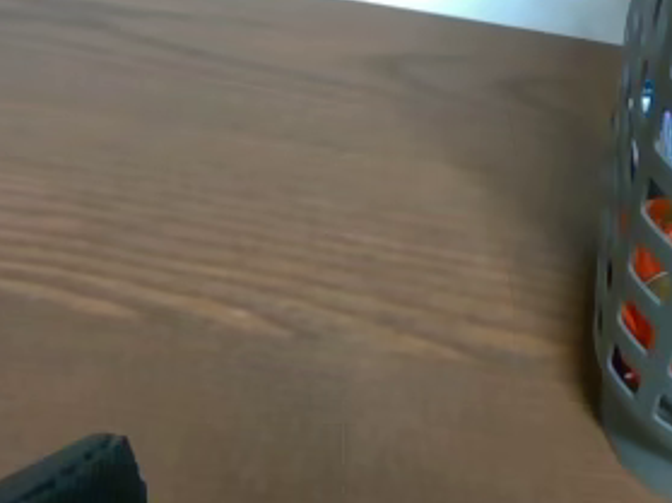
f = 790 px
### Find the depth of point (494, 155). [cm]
45 cm

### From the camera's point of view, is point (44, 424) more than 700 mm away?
No

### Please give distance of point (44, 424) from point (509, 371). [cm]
17 cm

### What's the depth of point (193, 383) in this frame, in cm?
31 cm

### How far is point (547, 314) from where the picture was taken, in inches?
14 in

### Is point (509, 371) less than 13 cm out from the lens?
No

